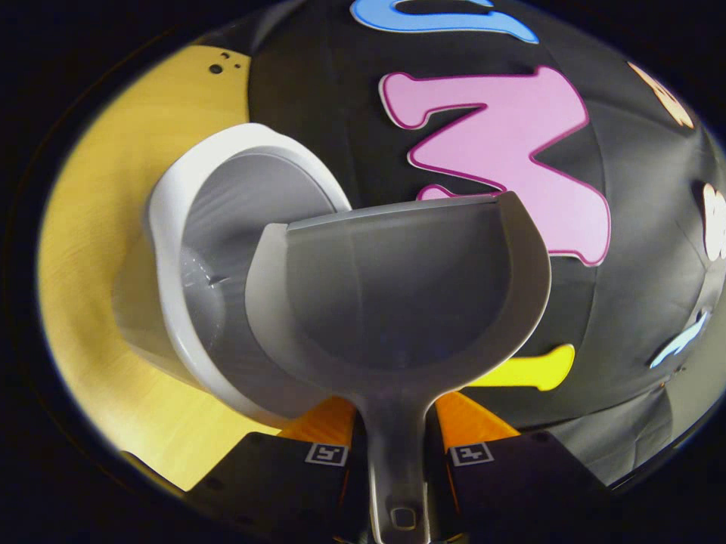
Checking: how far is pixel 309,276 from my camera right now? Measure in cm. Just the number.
18.7
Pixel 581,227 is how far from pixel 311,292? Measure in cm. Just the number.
38.1
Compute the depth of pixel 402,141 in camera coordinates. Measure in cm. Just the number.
31.8
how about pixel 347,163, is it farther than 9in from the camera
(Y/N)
Y.
